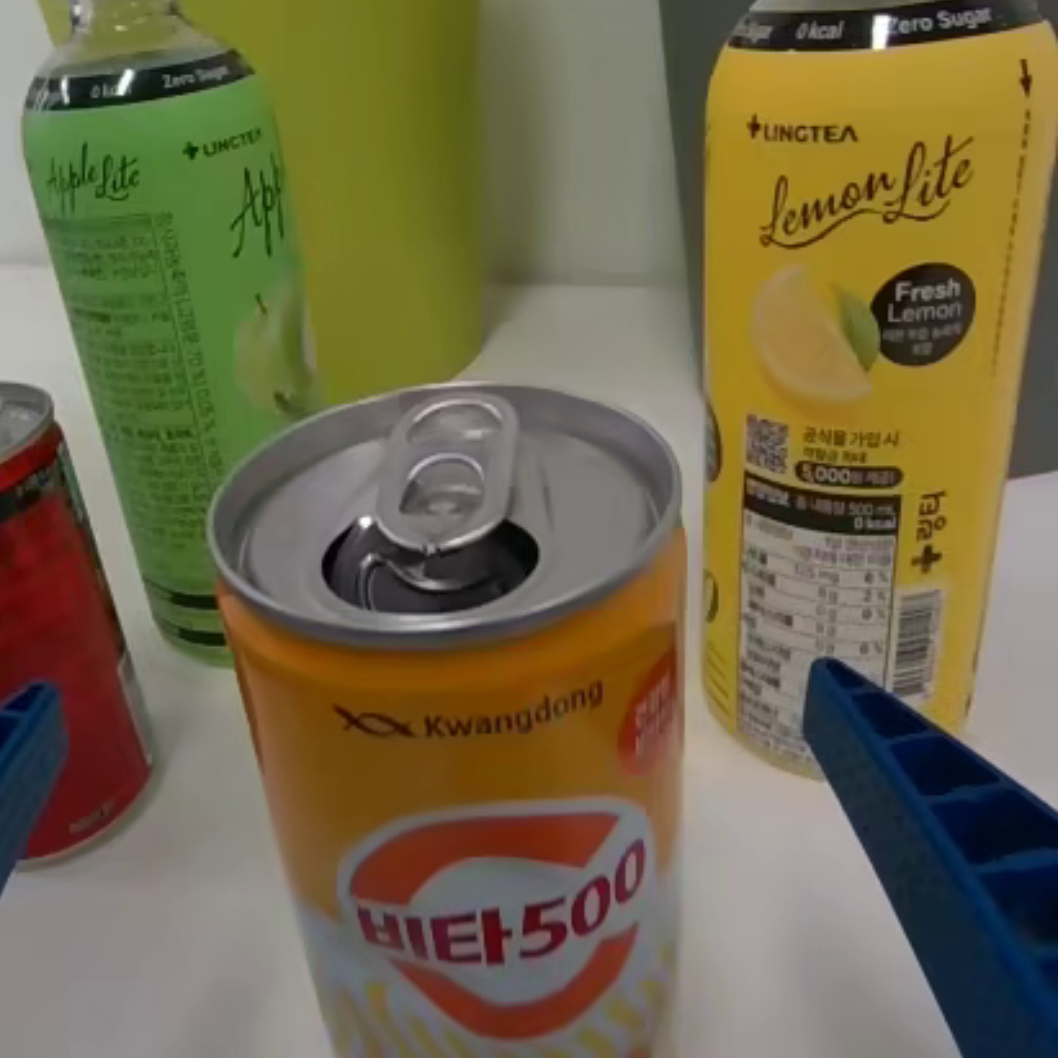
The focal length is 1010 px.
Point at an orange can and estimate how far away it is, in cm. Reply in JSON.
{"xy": [467, 791], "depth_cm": 9.7}
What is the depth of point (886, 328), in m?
0.182
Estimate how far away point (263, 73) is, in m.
0.364
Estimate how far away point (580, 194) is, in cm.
53.5
